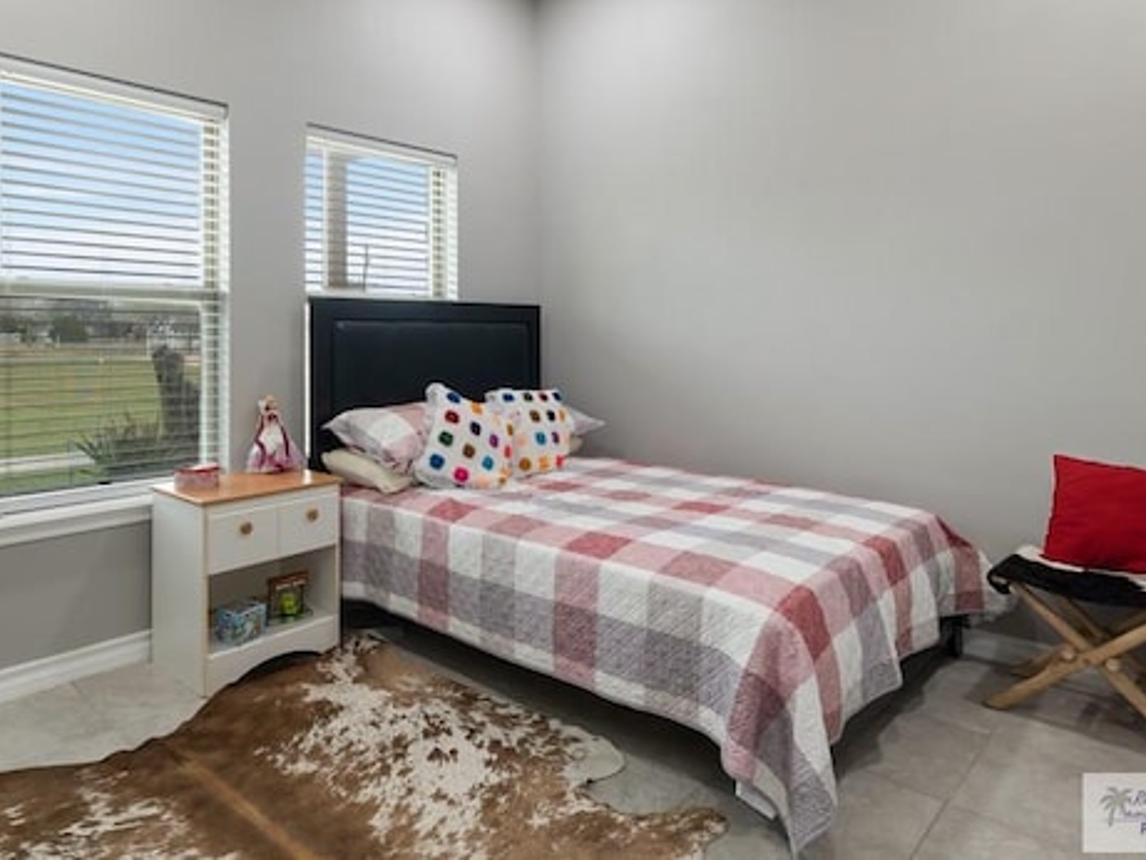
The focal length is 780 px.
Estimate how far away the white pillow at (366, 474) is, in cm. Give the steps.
Endpoints: (322, 453), (406, 489)
Physical span ≈ 35.4 cm
Span in pixels = √((406 − 322)² + (489 − 453)²) = 91 px
Depth = focal length × physical span / span in pixels = 780 × 35.4 / 91 = 303.4 cm
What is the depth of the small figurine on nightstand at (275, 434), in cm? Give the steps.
Endpoints: (270, 395), (270, 473)
Physical span ≈ 29.9 cm
Span in pixels = 473 − 395 = 78 px
Depth = focal length × physical span / span in pixels = 780 × 29.9 / 78 = 299.0 cm
